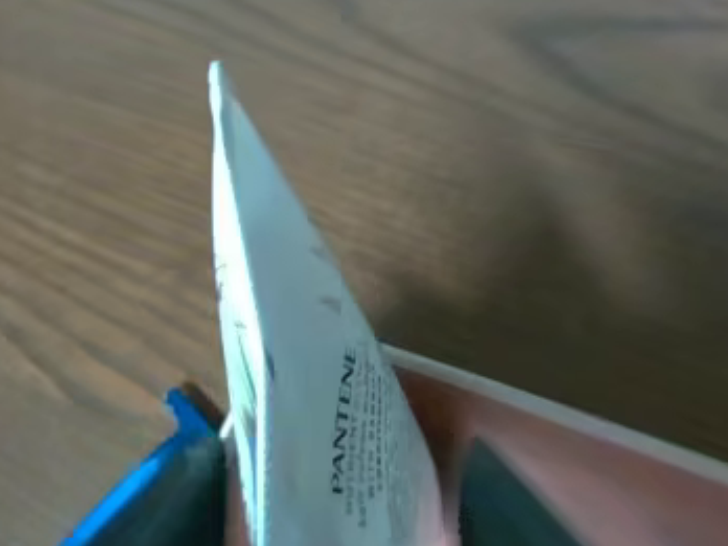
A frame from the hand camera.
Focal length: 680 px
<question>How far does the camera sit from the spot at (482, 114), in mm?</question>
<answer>Approximately 325 mm.</answer>
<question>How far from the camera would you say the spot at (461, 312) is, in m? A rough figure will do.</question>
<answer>Approximately 0.29 m.</answer>
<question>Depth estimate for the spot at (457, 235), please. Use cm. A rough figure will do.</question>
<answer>Approximately 30 cm.</answer>
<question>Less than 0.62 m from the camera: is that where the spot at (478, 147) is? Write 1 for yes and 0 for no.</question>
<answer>1</answer>
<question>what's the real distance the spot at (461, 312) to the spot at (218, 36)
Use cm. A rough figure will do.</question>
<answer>Approximately 20 cm.</answer>
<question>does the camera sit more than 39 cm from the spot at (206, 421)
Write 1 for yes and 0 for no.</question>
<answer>0</answer>
